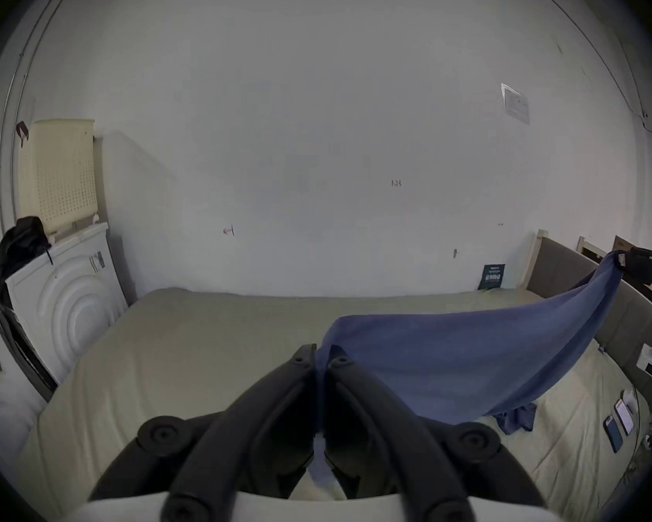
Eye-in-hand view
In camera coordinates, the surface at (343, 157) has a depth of 71.7cm.
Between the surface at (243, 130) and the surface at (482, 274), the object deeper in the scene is the surface at (482, 274).
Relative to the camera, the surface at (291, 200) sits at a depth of 76.8cm.
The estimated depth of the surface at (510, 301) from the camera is 81.4cm.
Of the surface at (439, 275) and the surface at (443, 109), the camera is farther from the surface at (439, 275).
